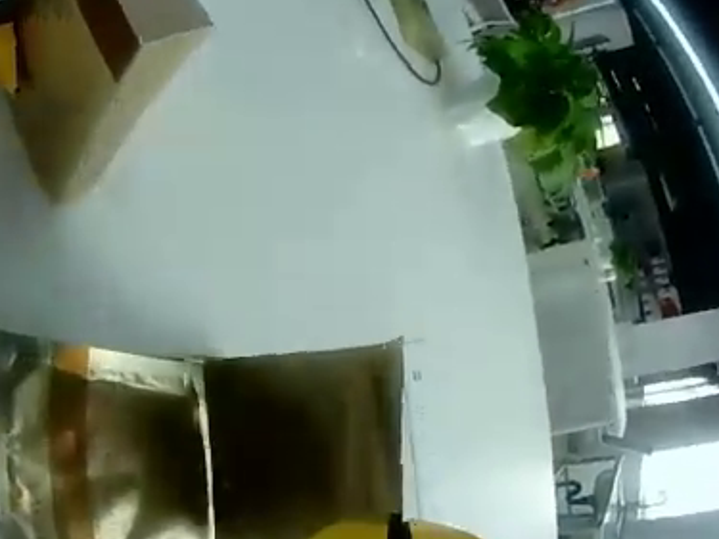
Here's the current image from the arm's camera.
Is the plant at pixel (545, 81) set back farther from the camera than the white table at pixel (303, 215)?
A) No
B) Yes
B
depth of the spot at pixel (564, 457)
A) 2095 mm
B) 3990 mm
A
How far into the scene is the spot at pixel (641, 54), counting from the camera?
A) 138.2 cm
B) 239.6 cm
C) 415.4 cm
C
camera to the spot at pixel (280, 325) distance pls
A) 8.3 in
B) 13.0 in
B
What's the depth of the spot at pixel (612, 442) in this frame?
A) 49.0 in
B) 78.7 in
B
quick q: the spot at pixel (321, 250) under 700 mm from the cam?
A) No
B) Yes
B
